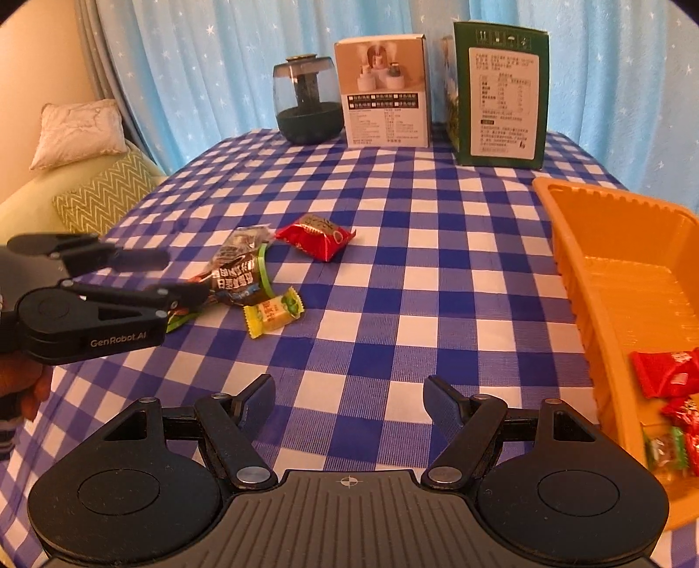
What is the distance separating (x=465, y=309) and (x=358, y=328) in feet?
0.261

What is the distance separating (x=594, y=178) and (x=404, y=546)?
52.1 cm

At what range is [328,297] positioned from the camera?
25.8 centimetres

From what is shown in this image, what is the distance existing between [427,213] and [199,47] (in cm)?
97.0

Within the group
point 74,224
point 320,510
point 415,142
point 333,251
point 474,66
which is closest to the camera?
point 320,510

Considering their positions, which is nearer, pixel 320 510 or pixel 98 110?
pixel 320 510

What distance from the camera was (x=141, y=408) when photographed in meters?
0.074

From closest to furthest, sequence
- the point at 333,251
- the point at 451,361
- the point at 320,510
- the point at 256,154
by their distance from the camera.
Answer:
1. the point at 320,510
2. the point at 451,361
3. the point at 333,251
4. the point at 256,154

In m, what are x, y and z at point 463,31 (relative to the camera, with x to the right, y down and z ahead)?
(0.136, -0.318, 0.267)

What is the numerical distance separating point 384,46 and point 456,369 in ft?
1.452

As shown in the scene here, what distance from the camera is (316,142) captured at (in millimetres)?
530

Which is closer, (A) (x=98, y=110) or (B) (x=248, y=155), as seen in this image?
(B) (x=248, y=155)

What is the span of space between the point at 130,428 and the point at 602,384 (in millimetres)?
214

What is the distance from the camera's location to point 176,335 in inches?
9.84

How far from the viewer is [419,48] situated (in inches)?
13.88

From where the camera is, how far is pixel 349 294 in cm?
25.7

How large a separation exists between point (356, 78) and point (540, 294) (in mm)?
403

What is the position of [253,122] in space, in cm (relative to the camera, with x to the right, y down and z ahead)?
(-30.3, -57.9, 90.8)

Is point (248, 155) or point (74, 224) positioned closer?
point (248, 155)

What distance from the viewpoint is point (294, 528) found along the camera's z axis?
0.143 ft

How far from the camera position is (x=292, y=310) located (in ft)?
0.789

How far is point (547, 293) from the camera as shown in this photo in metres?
0.227

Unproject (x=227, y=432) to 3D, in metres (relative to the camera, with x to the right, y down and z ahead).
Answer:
(-0.029, 0.031, 0.072)
